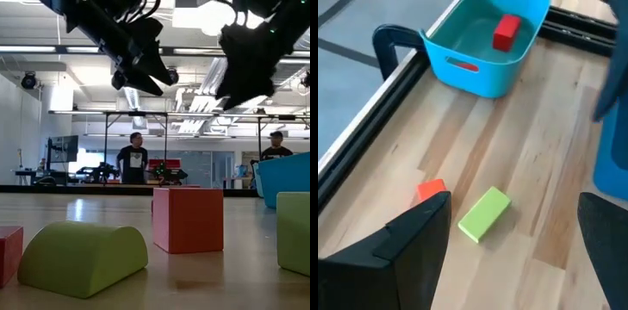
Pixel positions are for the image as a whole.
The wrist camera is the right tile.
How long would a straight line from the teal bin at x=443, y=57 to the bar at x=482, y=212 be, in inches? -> around 8.1 inches
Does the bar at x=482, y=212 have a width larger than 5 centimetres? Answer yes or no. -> no
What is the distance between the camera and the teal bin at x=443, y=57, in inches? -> around 14.3 inches
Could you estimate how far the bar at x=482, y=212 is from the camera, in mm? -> around 309 millimetres
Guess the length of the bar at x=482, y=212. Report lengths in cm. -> around 6.2 centimetres
